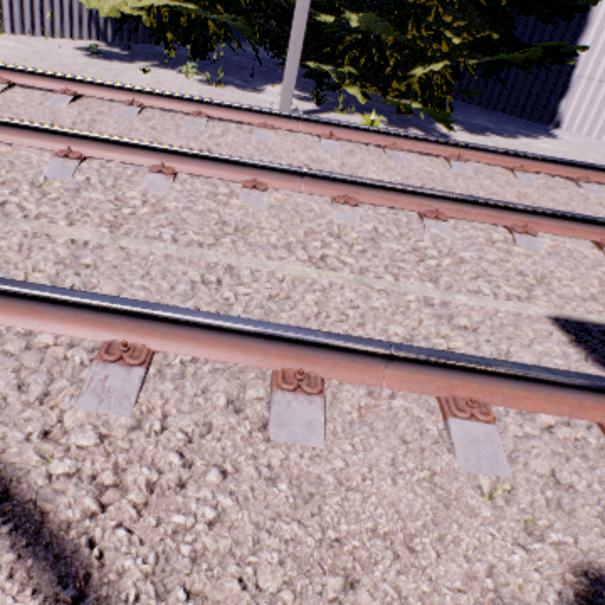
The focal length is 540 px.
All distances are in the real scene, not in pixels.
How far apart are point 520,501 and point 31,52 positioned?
9803 mm

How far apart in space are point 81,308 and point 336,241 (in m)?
2.22

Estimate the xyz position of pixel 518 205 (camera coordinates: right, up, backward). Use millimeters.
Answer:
(1822, 840, -4768)

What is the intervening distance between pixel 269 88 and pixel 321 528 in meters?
8.97

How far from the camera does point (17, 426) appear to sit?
1.96 meters

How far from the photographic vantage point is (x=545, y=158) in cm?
668

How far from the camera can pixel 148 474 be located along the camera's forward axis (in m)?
1.92

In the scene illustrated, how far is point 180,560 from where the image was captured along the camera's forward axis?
5.52 feet

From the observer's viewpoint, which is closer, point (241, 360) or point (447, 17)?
point (241, 360)

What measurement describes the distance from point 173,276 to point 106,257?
0.47m

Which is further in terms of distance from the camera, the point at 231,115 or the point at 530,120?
the point at 530,120

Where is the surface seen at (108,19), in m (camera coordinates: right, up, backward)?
(-4.10, 5.96, -10.74)

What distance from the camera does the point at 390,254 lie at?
13.6 feet

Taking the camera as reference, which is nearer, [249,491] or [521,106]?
[249,491]

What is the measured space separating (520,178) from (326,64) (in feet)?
15.0

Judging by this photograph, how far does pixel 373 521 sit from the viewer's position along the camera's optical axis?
197cm

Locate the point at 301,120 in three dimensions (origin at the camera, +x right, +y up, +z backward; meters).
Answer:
(-0.04, 2.18, -6.35)

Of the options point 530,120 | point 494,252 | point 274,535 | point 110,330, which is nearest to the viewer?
point 274,535

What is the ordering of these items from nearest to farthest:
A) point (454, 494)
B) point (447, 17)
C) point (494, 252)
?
point (454, 494) → point (494, 252) → point (447, 17)

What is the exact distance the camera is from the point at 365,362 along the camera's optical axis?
255 centimetres

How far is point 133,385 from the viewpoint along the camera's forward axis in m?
2.23

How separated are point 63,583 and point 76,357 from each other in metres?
1.03

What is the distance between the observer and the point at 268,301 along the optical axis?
3136mm
